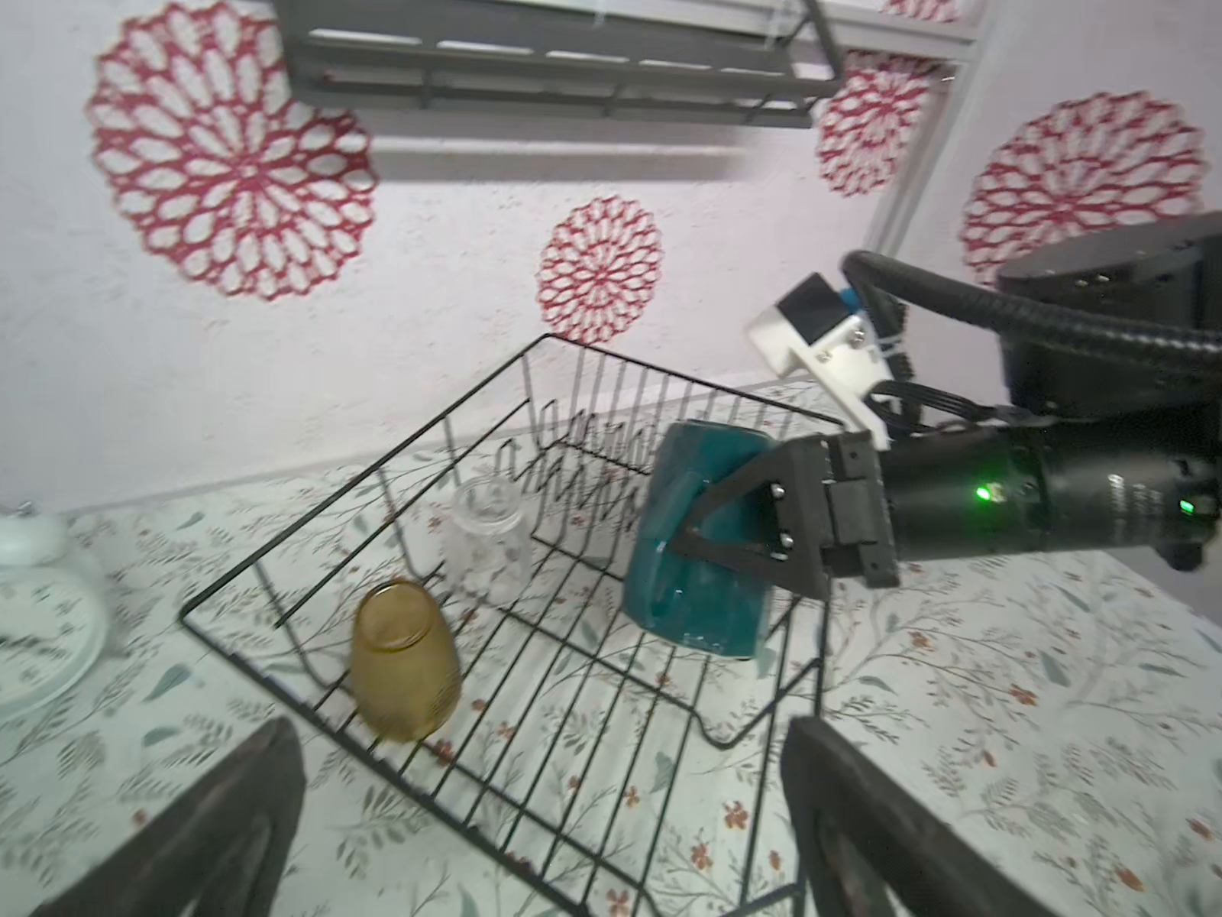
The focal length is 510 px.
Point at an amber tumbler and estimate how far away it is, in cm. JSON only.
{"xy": [402, 657], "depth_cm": 29.2}
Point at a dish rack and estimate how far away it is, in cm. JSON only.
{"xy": [595, 743], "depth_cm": 35.6}
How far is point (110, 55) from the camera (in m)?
0.344
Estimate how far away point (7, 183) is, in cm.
35.3
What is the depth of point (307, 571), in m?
0.452
